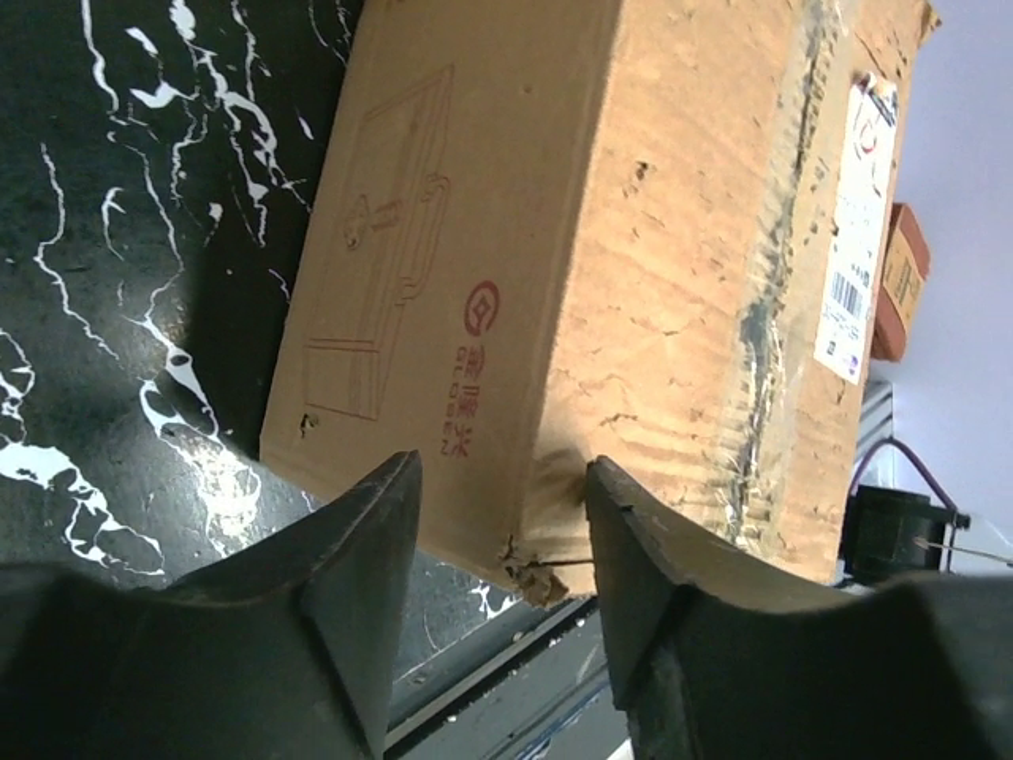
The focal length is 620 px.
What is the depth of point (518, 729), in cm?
40.2
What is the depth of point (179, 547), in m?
0.265
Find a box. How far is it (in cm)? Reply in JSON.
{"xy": [602, 269], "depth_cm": 14.9}
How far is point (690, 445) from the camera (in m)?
0.179
